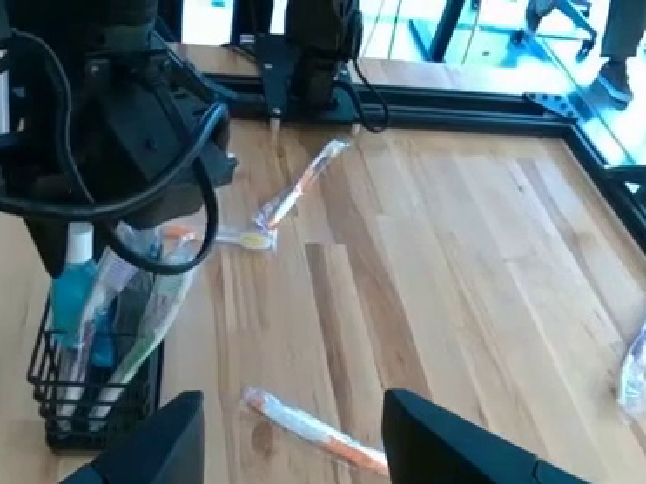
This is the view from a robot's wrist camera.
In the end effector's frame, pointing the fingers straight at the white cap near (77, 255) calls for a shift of 11 centimetres to the left and 3 centimetres down.
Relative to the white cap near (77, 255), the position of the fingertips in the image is lower.
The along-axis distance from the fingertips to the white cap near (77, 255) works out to 23 centimetres.
